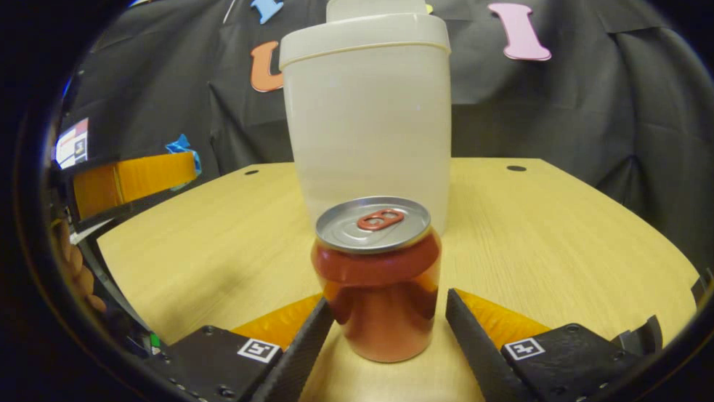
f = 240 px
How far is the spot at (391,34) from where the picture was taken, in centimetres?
17.9 centimetres.
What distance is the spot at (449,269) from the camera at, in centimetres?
21.2 centimetres.
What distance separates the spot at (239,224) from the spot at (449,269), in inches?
13.7 inches.
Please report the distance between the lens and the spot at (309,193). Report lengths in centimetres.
28.4 centimetres.
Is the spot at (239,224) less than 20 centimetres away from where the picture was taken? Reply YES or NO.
NO.
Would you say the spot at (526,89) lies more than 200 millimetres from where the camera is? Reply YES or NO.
YES.
